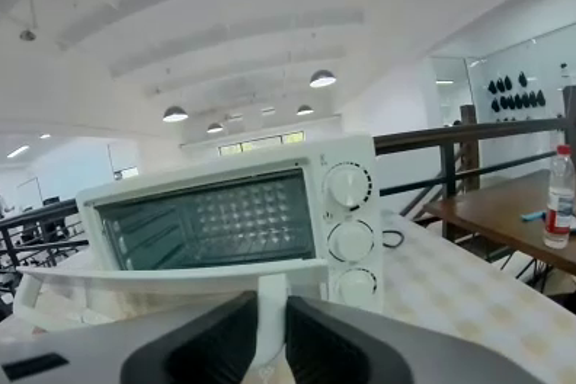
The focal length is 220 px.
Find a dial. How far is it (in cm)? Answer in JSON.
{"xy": [351, 240], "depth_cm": 23.4}
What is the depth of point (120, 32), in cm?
277.6
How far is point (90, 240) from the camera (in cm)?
27.9
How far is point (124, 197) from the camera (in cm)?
26.7
